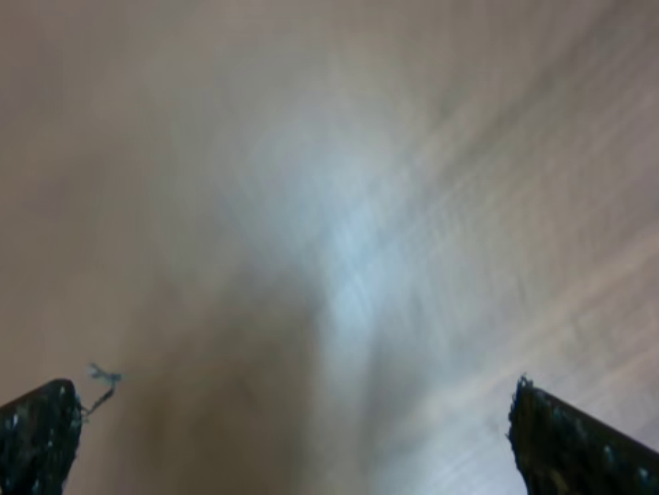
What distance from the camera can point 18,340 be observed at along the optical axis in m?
0.215

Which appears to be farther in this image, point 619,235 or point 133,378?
point 619,235

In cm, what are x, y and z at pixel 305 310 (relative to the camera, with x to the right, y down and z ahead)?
(-1.2, 3.1, 22.5)

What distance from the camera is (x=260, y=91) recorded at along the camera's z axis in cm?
23.4

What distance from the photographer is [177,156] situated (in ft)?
0.750

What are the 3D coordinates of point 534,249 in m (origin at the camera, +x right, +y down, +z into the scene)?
(0.105, 0.001, 0.234)

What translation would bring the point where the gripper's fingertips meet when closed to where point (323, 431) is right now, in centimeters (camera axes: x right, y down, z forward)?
(0.4, 5.7, 12.5)

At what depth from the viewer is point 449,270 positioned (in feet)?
0.758

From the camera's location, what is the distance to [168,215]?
225mm

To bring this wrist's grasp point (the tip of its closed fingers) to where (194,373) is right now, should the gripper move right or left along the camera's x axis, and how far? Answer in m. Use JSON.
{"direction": "left", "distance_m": 0.061}

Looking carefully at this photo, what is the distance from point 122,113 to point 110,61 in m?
0.030

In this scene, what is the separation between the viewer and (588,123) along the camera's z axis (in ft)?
0.795

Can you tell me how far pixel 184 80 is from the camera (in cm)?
23.2

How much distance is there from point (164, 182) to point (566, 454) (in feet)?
0.679

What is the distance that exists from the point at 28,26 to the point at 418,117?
216 millimetres

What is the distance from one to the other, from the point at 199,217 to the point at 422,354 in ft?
0.433

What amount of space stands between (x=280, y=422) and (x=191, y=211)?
0.379 ft

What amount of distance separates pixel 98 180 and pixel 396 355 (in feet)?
0.582

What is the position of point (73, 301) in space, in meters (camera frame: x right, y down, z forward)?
(-0.130, 0.028, 0.218)

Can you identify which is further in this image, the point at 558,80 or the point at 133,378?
the point at 558,80

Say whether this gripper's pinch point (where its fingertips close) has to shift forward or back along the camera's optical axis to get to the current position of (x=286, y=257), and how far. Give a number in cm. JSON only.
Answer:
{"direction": "forward", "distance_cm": 13.2}

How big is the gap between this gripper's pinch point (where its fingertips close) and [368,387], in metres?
0.136

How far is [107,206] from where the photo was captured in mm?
224

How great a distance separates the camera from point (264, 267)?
0.226 metres
